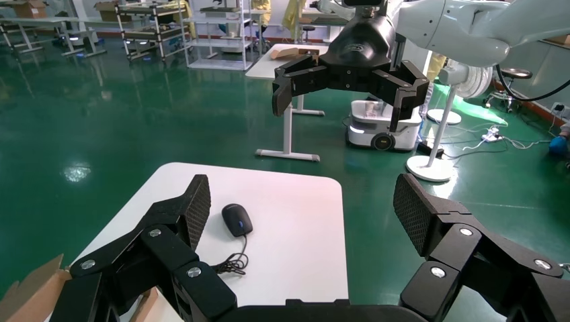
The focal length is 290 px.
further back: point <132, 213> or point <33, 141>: point <33, 141>
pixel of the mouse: <236, 219>
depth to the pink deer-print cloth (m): not in frame
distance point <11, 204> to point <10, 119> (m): 1.78
